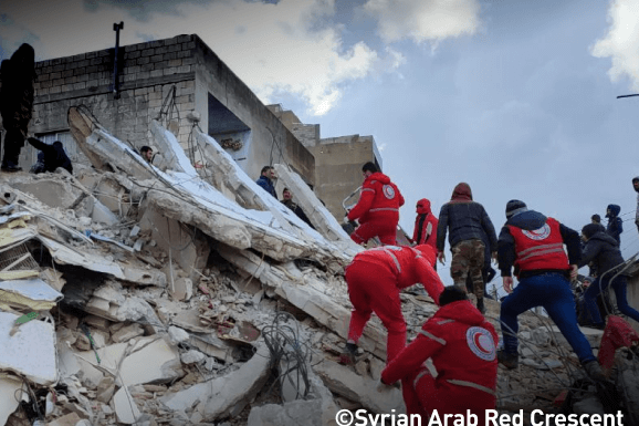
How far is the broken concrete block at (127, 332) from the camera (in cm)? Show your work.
Endpoints: (111, 339), (141, 327)
Physical size: about 27.3 cm
Size in the image = sqrt((141 - 111)^2 + (339 - 327)^2) = 32 px
Focal length: about 560 px
Distance = focal length * physical size / size in the image = 560 * 27.3 / 32 = 477.8 cm
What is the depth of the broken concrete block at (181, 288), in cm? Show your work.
Endpoints: (182, 277), (182, 301)
Physical size: about 23.0 cm
Size in the image = 301 - 277 = 24 px
Distance = focal length * physical size / size in the image = 560 * 23.0 / 24 = 536.7 cm
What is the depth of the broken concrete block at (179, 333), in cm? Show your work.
Endpoints: (168, 334), (189, 334)
Physical size: about 17.7 cm
Size in the image = 189 - 168 = 21 px
Distance = focal length * physical size / size in the image = 560 * 17.7 / 21 = 472.0 cm
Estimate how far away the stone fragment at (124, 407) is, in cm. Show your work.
Endpoints: (117, 389), (133, 424)
Physical size: about 26.1 cm
Size in the image = sqrt((133 - 117)^2 + (424 - 389)^2) = 38 px
Distance = focal length * physical size / size in the image = 560 * 26.1 / 38 = 384.6 cm
